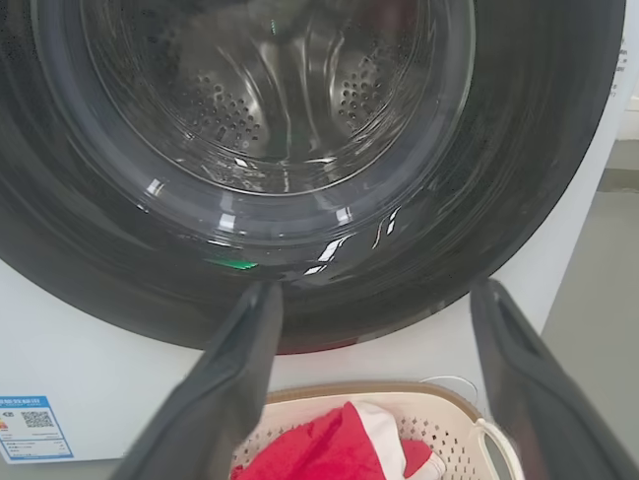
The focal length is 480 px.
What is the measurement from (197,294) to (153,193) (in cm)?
9.6

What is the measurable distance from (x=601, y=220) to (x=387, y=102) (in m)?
1.070

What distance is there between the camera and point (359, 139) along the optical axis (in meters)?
0.430

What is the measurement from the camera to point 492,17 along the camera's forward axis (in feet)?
1.067

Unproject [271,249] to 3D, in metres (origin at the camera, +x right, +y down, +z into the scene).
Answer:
(-0.041, 0.010, 0.436)

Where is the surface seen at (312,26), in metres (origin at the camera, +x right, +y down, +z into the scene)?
(-0.004, -0.169, 0.385)

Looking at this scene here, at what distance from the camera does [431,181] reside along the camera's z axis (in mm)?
403

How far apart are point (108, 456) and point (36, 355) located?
17.6 cm

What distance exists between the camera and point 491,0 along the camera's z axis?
32.0cm

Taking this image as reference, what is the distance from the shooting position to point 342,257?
16.88 inches

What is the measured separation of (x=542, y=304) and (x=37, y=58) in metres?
0.508

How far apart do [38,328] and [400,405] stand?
0.377m

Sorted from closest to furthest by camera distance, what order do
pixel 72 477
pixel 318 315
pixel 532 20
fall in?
pixel 532 20 < pixel 318 315 < pixel 72 477

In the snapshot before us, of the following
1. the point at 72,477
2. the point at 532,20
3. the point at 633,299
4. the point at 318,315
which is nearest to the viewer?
the point at 532,20

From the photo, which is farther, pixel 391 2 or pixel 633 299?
pixel 633 299

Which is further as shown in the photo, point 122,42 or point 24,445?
point 24,445

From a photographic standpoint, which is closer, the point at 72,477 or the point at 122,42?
the point at 122,42

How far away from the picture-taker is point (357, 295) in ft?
1.404

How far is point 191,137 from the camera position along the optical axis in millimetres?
438

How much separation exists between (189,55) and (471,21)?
223mm

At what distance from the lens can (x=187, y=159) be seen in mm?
445

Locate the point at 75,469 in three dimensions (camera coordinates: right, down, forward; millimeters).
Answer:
(-296, 281, 607)

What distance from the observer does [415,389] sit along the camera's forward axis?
20.91 inches
